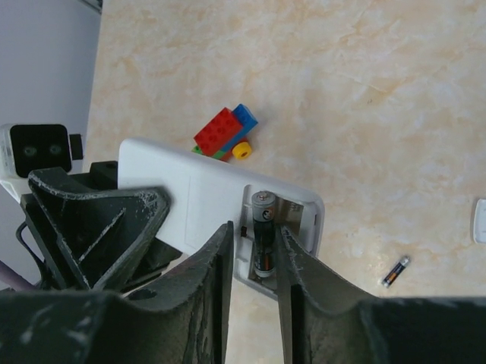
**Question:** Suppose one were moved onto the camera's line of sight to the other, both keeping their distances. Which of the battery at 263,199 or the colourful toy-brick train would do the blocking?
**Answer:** the battery

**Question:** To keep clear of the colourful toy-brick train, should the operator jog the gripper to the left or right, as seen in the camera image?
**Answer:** right

